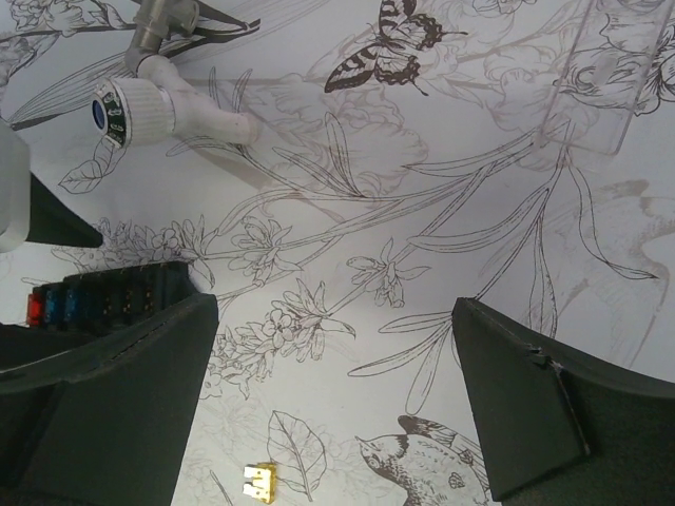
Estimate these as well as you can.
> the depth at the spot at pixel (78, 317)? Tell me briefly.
The depth is 249 mm.
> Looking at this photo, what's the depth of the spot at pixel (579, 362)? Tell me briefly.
88 mm or so.
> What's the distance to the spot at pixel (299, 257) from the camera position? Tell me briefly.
Approximately 251 mm.
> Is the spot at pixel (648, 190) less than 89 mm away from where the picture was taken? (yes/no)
no
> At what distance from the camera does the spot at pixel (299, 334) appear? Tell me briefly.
Close to 242 mm.
